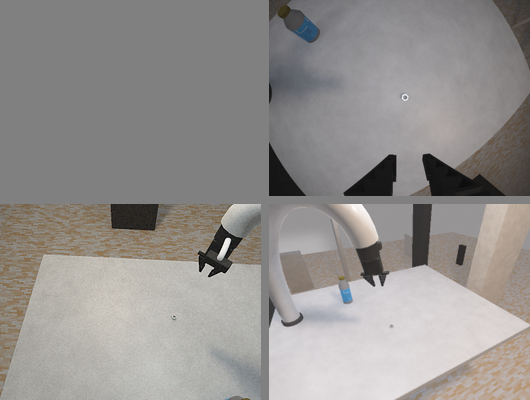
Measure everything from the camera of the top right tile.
<question>Find the distance between the bottle at pixel 299,24 and the camera.
1) 21.9 centimeters 2) 50.7 centimeters 3) 33.4 centimeters</question>
<answer>1</answer>
<question>Tell me if point 516,157 is farther away than point 350,182.
1) Yes 2) No</question>
<answer>1</answer>
<question>i need the depth for the nut at pixel 403,95
1) 293.6 centimeters 2) 142.5 centimeters 3) 69.2 centimeters 4) 33.6 centimeters</question>
<answer>4</answer>
